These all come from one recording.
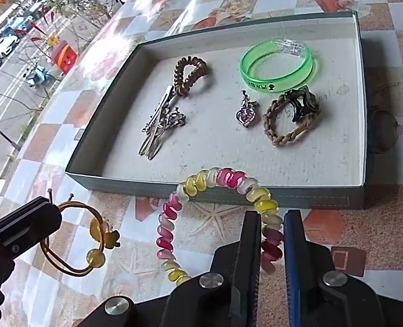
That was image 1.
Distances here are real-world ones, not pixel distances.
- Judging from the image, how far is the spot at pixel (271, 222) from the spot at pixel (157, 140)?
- Around 21.6 cm
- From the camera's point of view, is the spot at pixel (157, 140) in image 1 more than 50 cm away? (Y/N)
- N
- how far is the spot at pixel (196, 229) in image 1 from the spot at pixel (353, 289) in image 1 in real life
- Around 18.7 cm
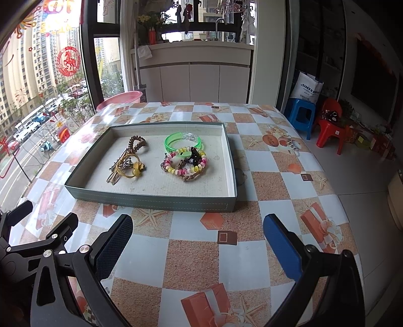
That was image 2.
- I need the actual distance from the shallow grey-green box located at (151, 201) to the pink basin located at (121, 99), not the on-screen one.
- Around 130.1 cm
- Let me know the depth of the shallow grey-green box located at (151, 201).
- Around 20.2 cm
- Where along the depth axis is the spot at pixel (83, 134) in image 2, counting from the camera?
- Around 38.0 cm
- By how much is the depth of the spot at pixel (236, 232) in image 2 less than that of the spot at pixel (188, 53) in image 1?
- 20.0 cm
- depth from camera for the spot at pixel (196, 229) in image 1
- Around 25.1 cm
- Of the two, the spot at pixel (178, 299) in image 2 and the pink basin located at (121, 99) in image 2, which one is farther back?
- The pink basin located at (121, 99) in image 2
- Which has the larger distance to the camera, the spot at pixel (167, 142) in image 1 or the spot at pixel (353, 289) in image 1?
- The spot at pixel (167, 142) in image 1
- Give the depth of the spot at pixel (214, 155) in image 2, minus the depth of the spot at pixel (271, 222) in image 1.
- 17.6 cm
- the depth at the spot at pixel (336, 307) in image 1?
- Around 7.1 cm
